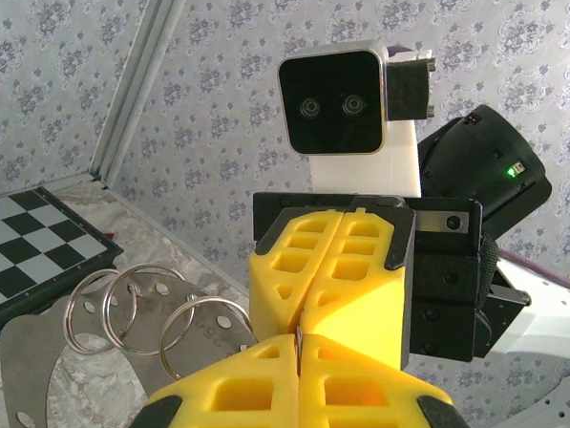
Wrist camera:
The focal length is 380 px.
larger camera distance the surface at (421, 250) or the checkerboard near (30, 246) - The checkerboard near (30, 246).
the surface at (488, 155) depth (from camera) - 8.2 inches.
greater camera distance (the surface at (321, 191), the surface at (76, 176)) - The surface at (76, 176).
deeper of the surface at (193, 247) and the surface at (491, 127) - The surface at (193, 247).
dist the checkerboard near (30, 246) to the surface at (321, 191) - 20.0 inches.
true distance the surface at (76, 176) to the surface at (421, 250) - 31.2 inches.
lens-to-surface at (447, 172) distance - 8.5 inches.
